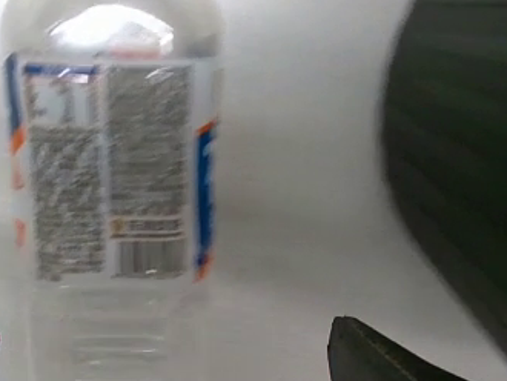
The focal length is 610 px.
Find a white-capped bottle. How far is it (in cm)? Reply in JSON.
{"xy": [111, 25], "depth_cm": 16.1}
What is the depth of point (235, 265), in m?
0.257
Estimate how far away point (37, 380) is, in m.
0.276
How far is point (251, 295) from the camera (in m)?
0.263
